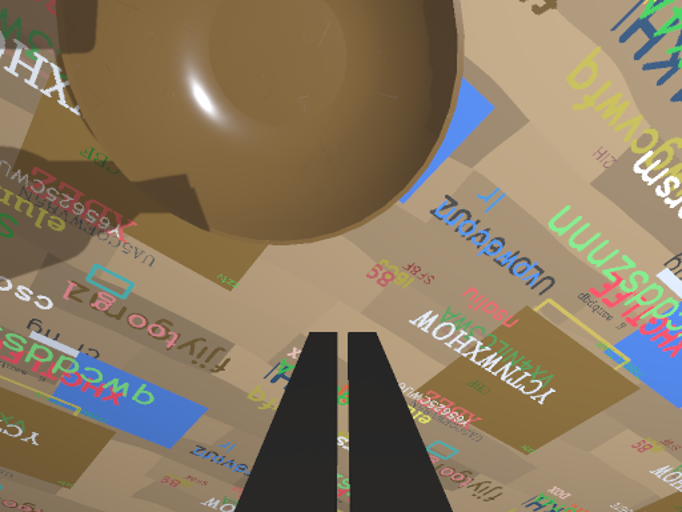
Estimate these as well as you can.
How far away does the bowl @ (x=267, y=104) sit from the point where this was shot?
Approx. 0.261 m.

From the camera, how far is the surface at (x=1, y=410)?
Approx. 0.420 m.

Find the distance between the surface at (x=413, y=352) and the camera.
Approx. 0.381 m.

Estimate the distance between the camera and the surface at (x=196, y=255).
Approx. 0.325 m.

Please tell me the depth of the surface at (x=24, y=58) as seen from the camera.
Approx. 0.251 m.

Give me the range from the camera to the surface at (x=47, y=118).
Approx. 0.269 m.

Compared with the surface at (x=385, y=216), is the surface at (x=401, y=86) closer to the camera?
Yes.

